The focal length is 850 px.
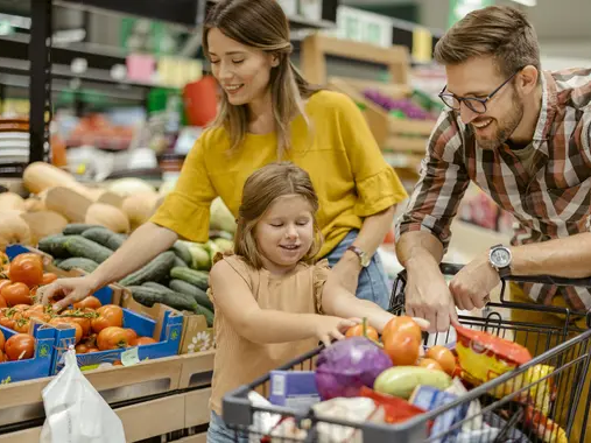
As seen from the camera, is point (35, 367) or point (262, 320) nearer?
point (262, 320)

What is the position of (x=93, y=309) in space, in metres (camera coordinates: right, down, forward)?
(-0.70, 0.31, 2.97)

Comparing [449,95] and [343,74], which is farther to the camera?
[343,74]

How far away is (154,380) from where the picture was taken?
2770 mm

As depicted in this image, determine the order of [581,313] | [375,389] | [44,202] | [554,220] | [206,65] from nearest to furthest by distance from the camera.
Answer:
[375,389], [581,313], [554,220], [44,202], [206,65]

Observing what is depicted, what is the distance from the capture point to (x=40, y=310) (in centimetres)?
281

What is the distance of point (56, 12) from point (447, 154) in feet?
56.0

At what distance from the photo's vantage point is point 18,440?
2414 millimetres

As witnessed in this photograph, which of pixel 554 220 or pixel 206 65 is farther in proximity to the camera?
pixel 206 65

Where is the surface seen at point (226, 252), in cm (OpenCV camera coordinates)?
(-18, 8, 226)

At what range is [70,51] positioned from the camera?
8091 millimetres

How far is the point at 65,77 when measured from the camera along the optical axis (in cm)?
873

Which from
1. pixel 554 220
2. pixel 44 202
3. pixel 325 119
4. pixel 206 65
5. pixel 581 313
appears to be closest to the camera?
pixel 581 313

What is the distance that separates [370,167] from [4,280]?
146cm

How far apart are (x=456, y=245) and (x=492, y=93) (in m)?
3.41

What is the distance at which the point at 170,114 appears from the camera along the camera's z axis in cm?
742

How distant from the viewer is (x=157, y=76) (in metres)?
10.3

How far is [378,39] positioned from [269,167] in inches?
237

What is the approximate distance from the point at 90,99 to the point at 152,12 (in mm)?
13217

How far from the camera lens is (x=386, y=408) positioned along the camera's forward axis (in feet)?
4.58

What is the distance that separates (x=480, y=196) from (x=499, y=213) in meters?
0.32

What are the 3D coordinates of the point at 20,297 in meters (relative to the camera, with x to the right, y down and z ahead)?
(-0.97, 0.27, 3.03)

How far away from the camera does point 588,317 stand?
71.2 inches
